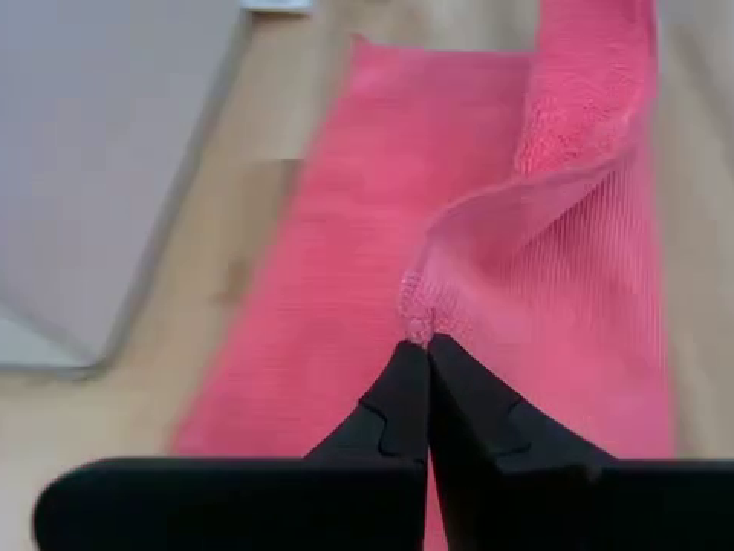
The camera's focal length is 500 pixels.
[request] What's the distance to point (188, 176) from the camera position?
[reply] Point (188, 176) sits about 28.9 cm away.
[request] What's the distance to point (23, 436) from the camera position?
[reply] Point (23, 436) sits about 22.1 cm away.
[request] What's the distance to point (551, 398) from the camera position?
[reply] Point (551, 398) sits about 18.4 cm away.
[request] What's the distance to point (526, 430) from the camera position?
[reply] Point (526, 430) sits about 6.5 cm away.
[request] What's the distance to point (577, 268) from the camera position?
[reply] Point (577, 268) sits about 21.2 cm away.
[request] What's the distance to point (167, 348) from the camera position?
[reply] Point (167, 348) sits about 23.6 cm away.
